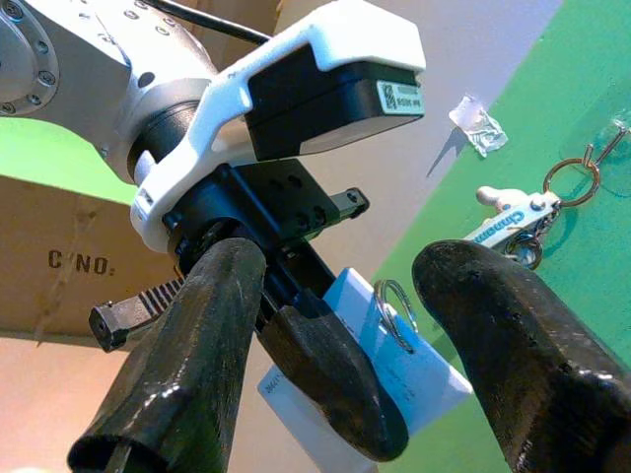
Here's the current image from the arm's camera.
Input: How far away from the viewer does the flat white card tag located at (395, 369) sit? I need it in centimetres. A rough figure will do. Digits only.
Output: 11
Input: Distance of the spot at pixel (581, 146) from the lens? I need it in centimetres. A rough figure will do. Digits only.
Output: 24
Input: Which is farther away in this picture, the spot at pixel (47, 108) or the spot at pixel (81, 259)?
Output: spot at pixel (81, 259)
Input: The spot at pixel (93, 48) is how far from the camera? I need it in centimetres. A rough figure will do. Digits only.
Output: 15
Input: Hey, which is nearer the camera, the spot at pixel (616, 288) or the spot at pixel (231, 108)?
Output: spot at pixel (231, 108)
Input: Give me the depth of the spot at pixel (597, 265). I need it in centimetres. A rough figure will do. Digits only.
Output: 23
